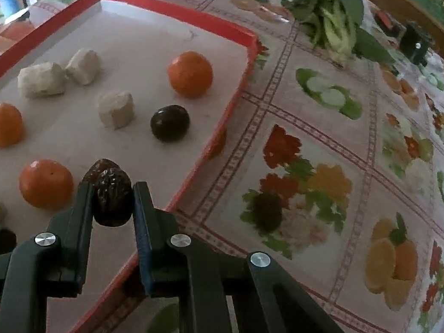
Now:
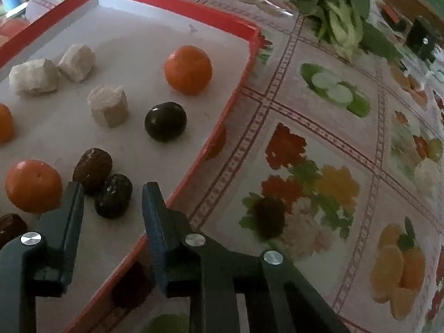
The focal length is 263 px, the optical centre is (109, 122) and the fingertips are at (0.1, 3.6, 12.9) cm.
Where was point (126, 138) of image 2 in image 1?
[132, 138]
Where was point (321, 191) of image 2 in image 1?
[316, 187]
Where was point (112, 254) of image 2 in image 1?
[121, 250]
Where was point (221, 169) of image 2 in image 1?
[222, 167]
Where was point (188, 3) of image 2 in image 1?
[188, 9]
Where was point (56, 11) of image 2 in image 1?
[60, 16]
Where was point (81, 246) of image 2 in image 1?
[92, 244]
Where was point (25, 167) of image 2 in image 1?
[38, 166]
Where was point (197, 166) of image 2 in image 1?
[200, 165]
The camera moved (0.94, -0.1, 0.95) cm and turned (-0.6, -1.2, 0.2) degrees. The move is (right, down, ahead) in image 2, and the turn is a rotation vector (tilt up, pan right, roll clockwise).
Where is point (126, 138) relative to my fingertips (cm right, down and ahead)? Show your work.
In image 1: (132, 138)
Lens distortion: small
With the camera's turn undone = (132, 138) rotated by (0.6, 1.2, -0.2) degrees = (138, 135)
Disparity in x = 138 − 126 = 12 px
Pixels from centre = 138 − 109 = 29 px
Depth = (focal length × move right − pixels from centre × move ahead) / disparity = (263 × 0.94 − 29 × 0.95) / 12 = (247.22 − 27.55) / 12 = 219.67 / 12 = 18.3 cm
Right of the camera = (x − centre x) × depth / focal length = (126 − 109) × 18.3 / 263 = 1.2 cm
Down from the camera = (y − centre y) × depth / focal length = (138 − 122) × 18.3 / 263 = 1.1 cm
Offset = (right, down, depth) − fingertips = (1.2, 1.1, 18.3) − (0.1, 3.6, 12.9) = (1.1, -2.5, 5.4) cm
Between the fingers? no
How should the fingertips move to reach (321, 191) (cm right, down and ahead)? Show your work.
In image 1: (316, 187)
Lens distortion: too large to triangulate
Depth ≈ 13.1 cm
Right of the camera ≈ 14.4 cm
Down from the camera ≈ 4.7 cm
Offset = (right, down, depth) − fingertips = (14.4, 4.7, 13.1) − (0.1, 3.6, 12.9) = (14.3, 1.1, 0.2) cm
Between the fingers? no
